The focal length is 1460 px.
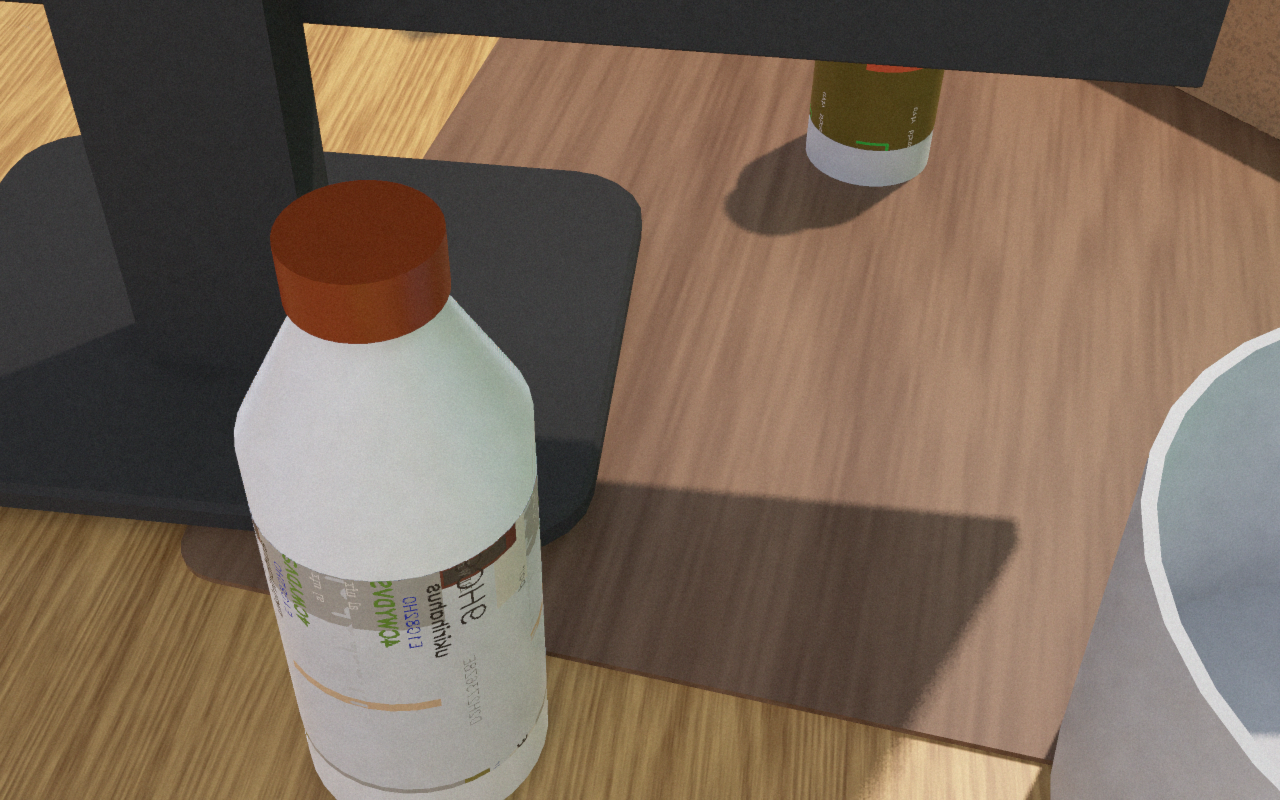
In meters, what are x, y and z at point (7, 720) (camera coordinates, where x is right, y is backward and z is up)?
(-0.154, -0.354, -0.078)

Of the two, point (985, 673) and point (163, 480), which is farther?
point (163, 480)

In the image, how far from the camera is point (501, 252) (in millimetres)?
472

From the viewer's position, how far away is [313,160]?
0.395 metres

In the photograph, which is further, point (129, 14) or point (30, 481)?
point (30, 481)

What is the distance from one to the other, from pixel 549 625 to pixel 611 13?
156 millimetres

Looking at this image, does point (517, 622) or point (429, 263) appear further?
point (517, 622)

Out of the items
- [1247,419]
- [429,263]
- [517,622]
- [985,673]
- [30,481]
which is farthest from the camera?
[30,481]

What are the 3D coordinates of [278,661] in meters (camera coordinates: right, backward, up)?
(-0.091, -0.368, -0.066)

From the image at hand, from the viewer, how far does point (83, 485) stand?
0.395 m

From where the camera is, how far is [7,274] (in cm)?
45.9

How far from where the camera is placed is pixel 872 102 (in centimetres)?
49.6

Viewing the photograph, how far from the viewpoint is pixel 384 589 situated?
274 millimetres

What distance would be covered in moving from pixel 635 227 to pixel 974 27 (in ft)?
0.508

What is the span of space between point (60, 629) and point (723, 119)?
0.300m

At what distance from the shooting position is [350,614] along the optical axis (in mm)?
280

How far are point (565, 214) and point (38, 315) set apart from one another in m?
0.168

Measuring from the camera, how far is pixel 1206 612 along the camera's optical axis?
0.377 m

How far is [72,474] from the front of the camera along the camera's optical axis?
397 mm

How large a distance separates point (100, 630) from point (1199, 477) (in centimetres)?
27.3

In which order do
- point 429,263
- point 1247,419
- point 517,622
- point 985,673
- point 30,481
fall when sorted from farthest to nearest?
point 30,481
point 985,673
point 1247,419
point 517,622
point 429,263

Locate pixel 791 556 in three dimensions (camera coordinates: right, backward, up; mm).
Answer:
(41, -394, -42)

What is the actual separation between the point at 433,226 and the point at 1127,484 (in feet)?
0.802
